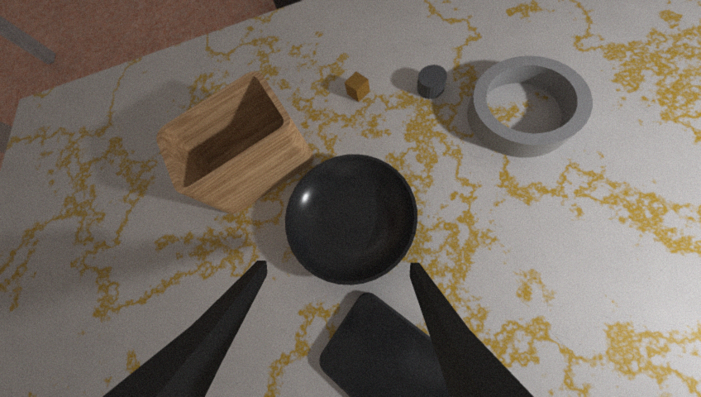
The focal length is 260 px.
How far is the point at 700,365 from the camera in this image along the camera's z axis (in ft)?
0.598

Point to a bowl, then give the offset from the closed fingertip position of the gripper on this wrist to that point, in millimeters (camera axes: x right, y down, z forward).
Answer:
[351, 219], offset (9, -22, 95)

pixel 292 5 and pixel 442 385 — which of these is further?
pixel 292 5

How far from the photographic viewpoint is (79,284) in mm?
286

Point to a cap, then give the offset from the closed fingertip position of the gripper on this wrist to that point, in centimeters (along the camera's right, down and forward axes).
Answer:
[431, 81], offset (9.3, -16.5, 11.2)

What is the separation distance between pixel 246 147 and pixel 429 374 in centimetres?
28.6

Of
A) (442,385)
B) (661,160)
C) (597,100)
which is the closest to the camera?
(442,385)

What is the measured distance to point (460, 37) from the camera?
305 millimetres

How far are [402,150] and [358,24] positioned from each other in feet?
0.637

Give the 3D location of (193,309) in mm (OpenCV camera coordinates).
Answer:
(-155, 110, 256)

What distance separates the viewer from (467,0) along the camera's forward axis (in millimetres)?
320

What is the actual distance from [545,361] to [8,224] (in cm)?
60.8

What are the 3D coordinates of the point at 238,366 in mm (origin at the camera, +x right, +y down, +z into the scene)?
(-101, 151, 232)

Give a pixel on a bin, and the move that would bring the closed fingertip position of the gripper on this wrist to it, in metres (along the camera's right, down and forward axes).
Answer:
(229, 136), offset (-0.129, -0.112, 0.132)

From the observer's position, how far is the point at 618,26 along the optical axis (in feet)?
0.902

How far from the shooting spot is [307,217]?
0.840 ft

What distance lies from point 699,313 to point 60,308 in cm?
58.1

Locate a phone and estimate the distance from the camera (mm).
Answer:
(382,354), 209 mm

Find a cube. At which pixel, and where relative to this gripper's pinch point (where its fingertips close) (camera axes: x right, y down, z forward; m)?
(357,86), offset (0.015, -0.165, 0.125)

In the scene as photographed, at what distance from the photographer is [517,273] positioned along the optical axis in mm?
219

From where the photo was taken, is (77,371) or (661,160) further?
(77,371)

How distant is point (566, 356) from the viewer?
0.196 m
